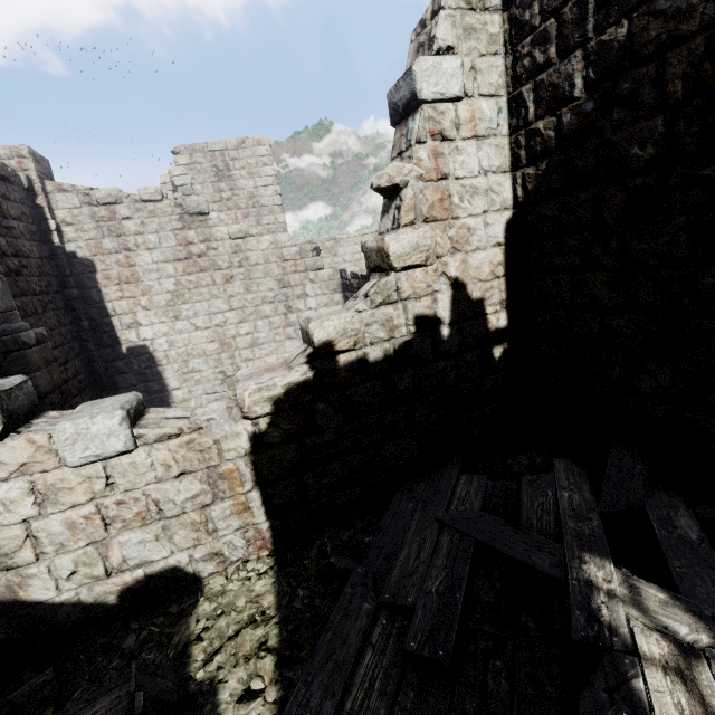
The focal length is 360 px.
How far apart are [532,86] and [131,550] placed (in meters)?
7.36

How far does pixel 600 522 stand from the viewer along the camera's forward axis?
3.64m

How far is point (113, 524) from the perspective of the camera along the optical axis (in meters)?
4.01

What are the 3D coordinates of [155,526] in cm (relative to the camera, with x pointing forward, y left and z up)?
(417, 235, -197)

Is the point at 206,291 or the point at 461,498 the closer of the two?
the point at 461,498

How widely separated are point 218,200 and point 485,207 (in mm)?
14878

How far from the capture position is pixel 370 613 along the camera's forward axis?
3291 mm

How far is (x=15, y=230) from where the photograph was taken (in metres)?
9.00

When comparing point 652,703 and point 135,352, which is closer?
point 652,703

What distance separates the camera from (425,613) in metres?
3.09

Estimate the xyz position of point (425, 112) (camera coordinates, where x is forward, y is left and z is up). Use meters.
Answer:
(4.46, -0.84, 3.06)

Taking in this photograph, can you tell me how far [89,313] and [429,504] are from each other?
12.1 m

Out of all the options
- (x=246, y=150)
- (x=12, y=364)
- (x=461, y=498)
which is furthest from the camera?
(x=246, y=150)

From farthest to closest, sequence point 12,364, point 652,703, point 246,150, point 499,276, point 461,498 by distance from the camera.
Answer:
point 246,150 → point 12,364 → point 499,276 → point 461,498 → point 652,703

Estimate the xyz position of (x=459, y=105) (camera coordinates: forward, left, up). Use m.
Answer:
(4.61, -1.32, 3.25)

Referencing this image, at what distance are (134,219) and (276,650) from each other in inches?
488

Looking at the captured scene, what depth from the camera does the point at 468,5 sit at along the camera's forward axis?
14.5ft

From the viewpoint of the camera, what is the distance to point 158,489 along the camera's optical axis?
4.11 metres

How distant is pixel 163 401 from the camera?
12.5m

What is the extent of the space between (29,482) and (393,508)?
13.2 feet

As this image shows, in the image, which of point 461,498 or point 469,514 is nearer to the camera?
point 469,514

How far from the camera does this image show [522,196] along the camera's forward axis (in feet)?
16.3

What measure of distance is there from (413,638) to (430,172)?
500 cm
